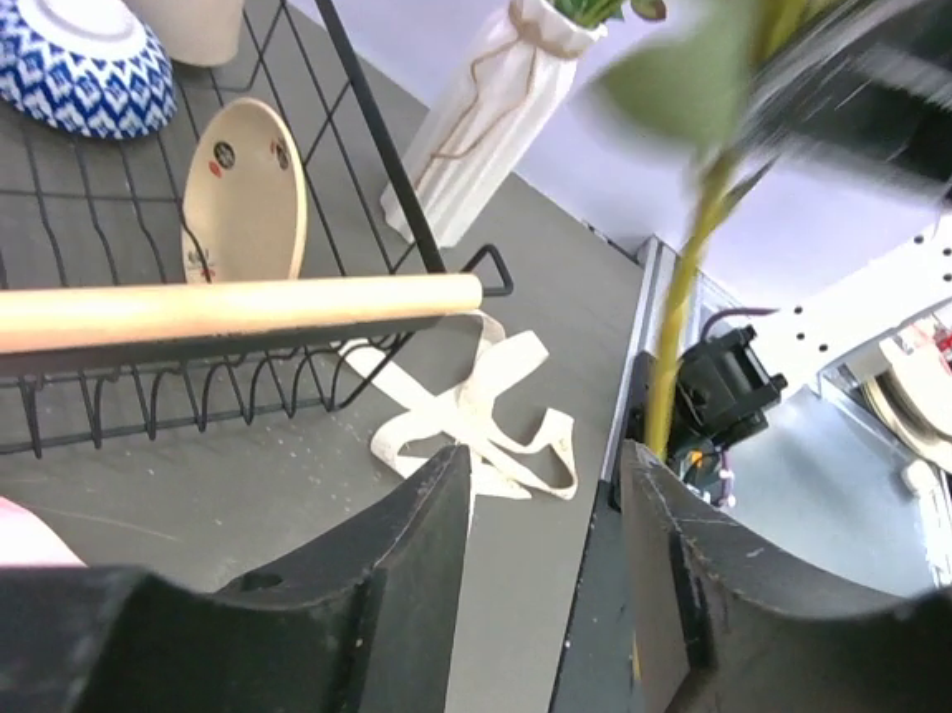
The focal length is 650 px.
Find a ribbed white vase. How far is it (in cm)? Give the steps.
Pixel: (494, 106)
Endpoints: (447, 87), (530, 142)
Apparent span = sqrt((530 - 447)^2 + (142 - 87)^2) = 100 px
Real span ≈ 7.5 cm
Distance from the camera = focal length * real span / apparent span = 650 * 7.5 / 100 = 48.8 cm
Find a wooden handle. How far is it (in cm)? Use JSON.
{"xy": [78, 316], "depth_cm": 20.3}
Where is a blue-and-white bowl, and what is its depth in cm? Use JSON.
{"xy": [86, 70], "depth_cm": 41.1}
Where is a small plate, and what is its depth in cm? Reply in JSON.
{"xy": [244, 194], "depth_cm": 42.1}
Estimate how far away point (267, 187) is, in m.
0.394
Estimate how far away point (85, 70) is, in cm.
41.0
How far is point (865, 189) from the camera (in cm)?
74.8
